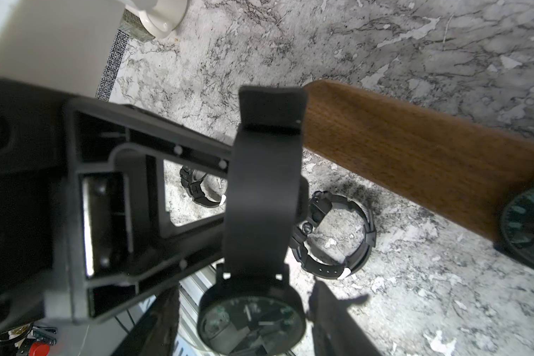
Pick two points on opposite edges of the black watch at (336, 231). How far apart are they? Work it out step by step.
Real size: about 7.3 cm
Opposite edges: (315, 275), (352, 201)
Size in pixels = sqrt((352 - 315)^2 + (275 - 201)^2) = 83 px
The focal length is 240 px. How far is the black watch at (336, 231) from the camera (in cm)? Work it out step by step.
Distance = focal length * real size / size in pixels = 240 * 7.3 / 83 = 21.1 cm
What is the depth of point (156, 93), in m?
0.438
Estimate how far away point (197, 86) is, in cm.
37.6
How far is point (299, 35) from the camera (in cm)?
28.5
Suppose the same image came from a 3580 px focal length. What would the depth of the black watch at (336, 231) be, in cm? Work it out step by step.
Distance = focal length * real size / size in pixels = 3580 * 7.3 / 83 = 314.9 cm
